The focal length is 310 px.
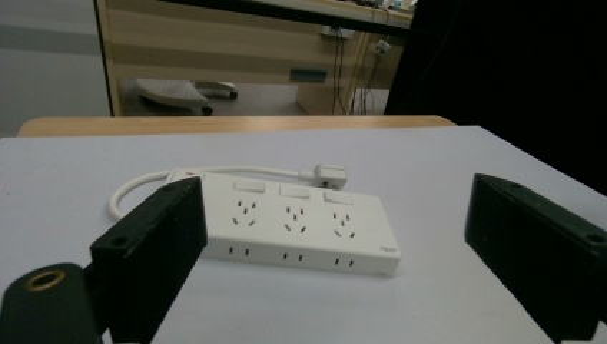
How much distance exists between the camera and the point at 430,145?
0.541 m

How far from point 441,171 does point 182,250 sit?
0.453m

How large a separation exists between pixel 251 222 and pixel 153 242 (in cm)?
19.4

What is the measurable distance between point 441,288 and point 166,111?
1.849 meters

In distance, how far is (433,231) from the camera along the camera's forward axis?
342mm

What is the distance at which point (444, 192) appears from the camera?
0.418m

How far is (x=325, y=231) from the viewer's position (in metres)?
0.271

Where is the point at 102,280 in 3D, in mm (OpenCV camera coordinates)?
(-40, 21, 61)

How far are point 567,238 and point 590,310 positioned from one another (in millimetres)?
14

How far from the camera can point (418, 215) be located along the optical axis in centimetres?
36.2

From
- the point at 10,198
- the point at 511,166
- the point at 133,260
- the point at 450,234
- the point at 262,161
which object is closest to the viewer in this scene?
the point at 133,260

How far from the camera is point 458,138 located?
0.601 metres

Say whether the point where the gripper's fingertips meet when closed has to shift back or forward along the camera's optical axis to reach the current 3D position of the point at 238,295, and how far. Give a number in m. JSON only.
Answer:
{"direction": "forward", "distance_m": 0.117}

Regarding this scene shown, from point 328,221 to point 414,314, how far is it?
10.2cm

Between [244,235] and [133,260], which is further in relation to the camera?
[244,235]

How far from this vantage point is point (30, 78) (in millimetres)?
1115

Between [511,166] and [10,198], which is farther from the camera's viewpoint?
[511,166]

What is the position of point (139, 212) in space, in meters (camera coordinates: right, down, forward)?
(-0.040, 0.010, 0.075)

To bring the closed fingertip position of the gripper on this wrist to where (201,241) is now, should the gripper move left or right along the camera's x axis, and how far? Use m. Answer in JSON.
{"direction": "left", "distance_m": 0.041}

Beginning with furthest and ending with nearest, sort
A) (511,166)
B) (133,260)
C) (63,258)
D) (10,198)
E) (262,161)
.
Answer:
(511,166) > (262,161) > (10,198) > (63,258) > (133,260)

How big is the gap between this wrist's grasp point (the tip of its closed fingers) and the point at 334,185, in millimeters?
238

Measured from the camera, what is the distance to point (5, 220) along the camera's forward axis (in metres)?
0.245

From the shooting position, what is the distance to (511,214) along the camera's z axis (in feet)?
0.264

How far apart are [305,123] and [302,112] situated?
5.488 feet

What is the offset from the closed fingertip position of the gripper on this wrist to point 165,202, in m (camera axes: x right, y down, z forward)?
(-0.045, 0.000, -0.035)

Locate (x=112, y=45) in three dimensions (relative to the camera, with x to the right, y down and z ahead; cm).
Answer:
(-74.7, -49.5, 120.2)

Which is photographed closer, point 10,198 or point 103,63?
point 10,198
